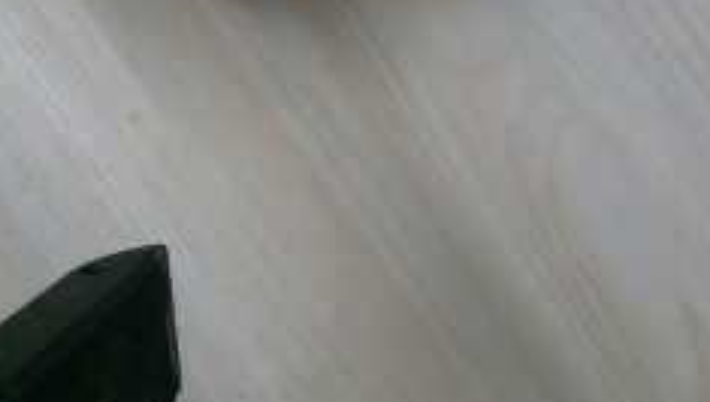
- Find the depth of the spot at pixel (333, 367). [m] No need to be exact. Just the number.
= 0.20
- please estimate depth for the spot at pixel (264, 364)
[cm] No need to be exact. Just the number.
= 20
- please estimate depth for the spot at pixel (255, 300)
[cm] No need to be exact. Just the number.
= 20
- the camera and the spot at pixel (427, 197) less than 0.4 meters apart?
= yep
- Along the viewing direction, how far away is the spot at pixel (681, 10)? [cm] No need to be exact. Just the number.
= 20
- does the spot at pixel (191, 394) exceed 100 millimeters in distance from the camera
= yep
